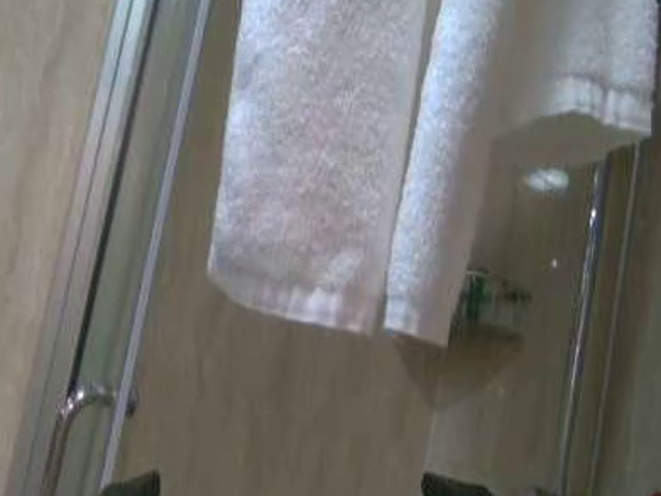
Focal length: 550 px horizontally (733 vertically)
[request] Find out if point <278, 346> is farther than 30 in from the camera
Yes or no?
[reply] yes
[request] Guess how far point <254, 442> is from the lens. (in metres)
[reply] 1.073 m
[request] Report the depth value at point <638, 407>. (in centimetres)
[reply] 91.9 cm
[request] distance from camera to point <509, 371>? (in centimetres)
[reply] 115.0 cm
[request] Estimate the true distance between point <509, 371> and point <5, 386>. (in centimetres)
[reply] 94.7 cm
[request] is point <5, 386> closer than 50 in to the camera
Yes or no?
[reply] yes
